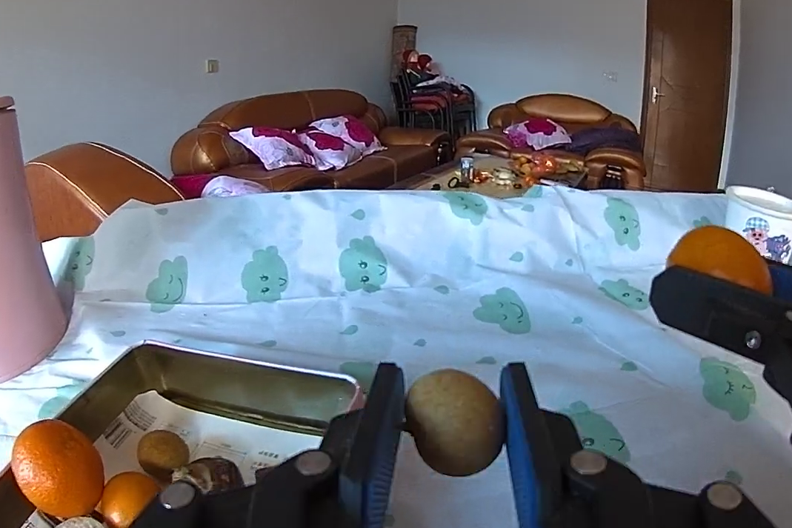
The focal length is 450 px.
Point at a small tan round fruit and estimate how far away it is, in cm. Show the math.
Location: (455, 420)
Endpoints: (415, 443), (497, 399)
Apparent span = sqrt((497 - 415)^2 + (443 - 399)^2) = 93 px
True span ≈ 2.2 cm
Distance from the camera = focal length * true span / apparent span = 450 * 2.2 / 93 = 10.6 cm
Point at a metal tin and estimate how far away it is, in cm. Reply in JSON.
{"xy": [242, 386], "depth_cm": 22.3}
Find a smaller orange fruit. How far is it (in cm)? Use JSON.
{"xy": [127, 498], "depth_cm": 13.5}
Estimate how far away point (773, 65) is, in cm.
268.4
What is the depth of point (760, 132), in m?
3.035
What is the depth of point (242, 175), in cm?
210.2
